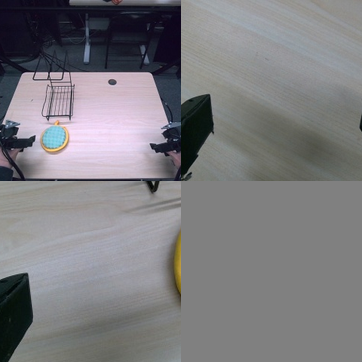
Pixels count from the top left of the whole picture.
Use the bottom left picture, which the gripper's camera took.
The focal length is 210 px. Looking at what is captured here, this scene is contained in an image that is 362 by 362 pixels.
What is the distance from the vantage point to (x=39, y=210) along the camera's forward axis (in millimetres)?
198

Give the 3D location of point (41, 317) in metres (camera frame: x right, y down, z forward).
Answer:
(-0.037, 0.035, 0.162)

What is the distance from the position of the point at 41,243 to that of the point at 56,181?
7.1cm

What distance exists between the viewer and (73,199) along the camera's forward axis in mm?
200

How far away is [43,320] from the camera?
161 millimetres

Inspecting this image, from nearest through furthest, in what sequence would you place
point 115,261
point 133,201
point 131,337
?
point 131,337 → point 115,261 → point 133,201

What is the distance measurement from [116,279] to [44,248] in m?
0.07

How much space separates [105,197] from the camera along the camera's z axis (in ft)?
0.65

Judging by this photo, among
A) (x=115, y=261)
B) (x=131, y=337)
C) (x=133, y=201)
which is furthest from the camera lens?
(x=133, y=201)

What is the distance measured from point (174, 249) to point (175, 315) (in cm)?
5.8

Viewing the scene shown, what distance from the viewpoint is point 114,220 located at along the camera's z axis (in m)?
0.19

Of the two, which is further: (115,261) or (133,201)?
(133,201)

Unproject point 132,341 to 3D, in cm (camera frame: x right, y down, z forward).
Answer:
(3.1, 5.2, 15.0)

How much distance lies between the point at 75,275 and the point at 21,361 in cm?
7.4

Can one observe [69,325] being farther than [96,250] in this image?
No

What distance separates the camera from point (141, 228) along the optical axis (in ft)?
0.60

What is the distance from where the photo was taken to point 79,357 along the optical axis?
0.490ft

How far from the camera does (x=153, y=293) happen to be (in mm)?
162

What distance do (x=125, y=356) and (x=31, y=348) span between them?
69 mm

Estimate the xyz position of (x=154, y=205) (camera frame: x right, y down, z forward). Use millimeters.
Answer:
(63, -64, 192)

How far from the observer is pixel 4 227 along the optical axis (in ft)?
0.64

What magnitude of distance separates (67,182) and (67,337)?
149 millimetres
